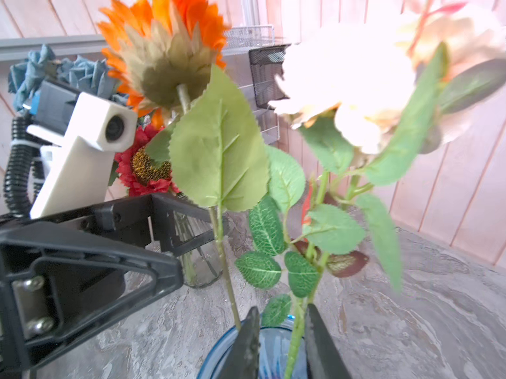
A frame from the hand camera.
Does `assert z(the broad green leaf located at [219, 161]) >= z(the red sunflower located at [144, 178])` pass, with z the distance along the camera's optical axis? Answer: no
In a depth image where larger numbers mean farther from the camera, which would have the smaller value, the broad green leaf located at [219, 161] or the red sunflower located at [144, 178]? Answer: the broad green leaf
Scanning the camera image from right to left, does the red sunflower located at [144, 178] show up later than the gripper? Answer: yes
